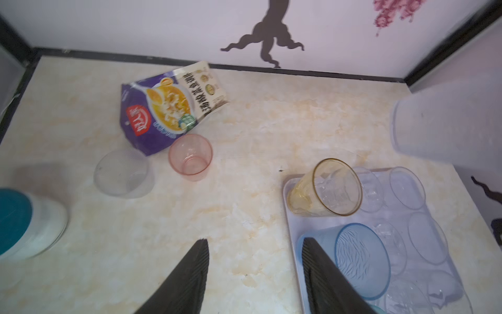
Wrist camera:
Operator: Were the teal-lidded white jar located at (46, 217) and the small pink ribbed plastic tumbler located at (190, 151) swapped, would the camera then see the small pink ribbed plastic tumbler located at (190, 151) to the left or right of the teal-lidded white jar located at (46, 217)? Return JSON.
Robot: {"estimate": "left"}
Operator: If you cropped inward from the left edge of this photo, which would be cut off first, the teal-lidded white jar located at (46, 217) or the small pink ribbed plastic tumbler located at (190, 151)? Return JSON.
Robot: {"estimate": "the teal-lidded white jar"}
